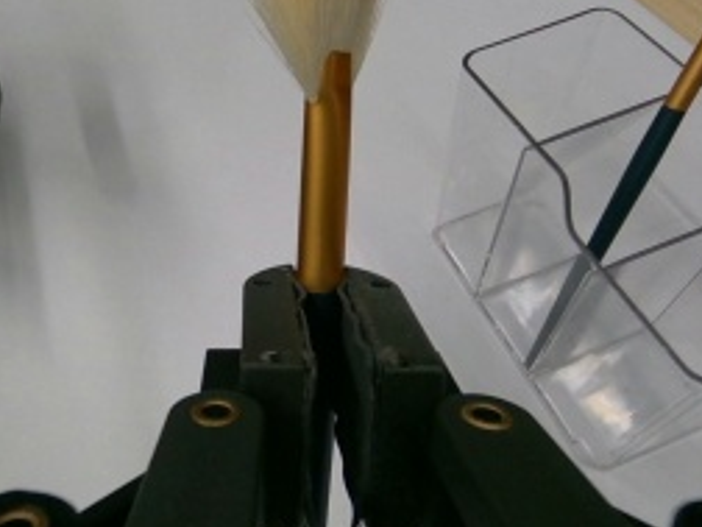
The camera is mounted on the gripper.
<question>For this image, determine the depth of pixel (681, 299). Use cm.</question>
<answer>Approx. 25.4 cm</answer>
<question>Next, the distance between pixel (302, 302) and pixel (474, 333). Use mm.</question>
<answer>Approx. 190 mm</answer>
